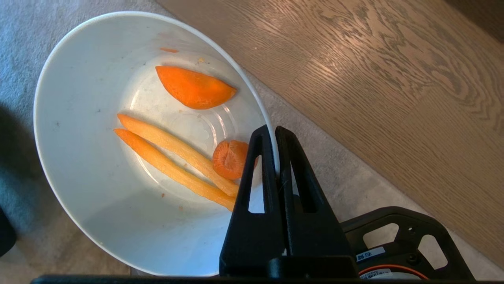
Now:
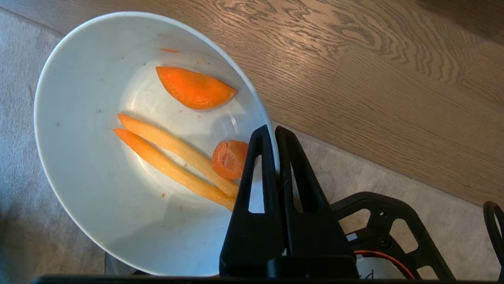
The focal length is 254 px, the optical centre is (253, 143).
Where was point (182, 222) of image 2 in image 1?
moved
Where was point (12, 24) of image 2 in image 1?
out of view
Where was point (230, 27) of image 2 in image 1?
[321, 37]
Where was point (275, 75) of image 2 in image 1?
[351, 97]
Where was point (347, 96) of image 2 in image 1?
[415, 136]
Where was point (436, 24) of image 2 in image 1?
out of view
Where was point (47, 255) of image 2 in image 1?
hidden
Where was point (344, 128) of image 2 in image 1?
[402, 166]
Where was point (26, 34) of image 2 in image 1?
out of view
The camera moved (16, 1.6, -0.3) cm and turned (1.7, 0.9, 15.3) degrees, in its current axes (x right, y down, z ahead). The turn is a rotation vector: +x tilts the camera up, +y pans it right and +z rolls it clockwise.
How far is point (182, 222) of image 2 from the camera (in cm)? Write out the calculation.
Match in image 1: it moved, so can't triangulate
Depth by eye ≈ 15.6 cm
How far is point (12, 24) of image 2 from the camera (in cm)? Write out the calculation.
Match in image 1: out of view, so can't triangulate
Depth by eye ≈ 73.6 cm
